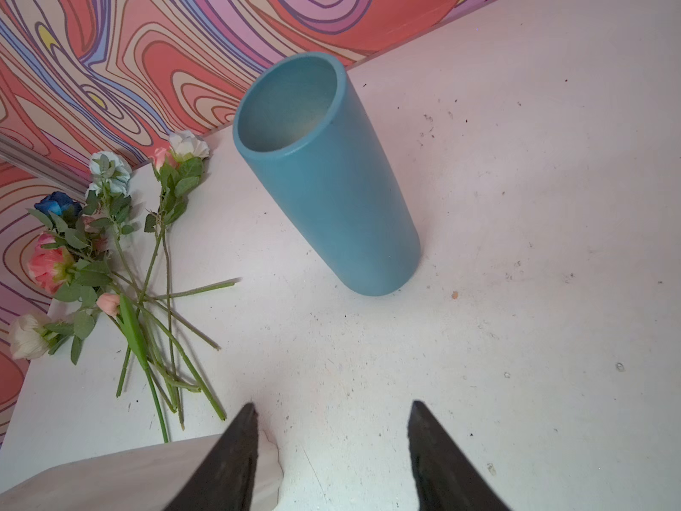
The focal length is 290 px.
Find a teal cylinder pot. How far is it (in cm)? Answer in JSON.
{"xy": [306, 141], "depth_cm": 14.3}
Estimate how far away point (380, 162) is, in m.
0.190
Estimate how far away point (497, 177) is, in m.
0.319
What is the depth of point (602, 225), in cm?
26.4
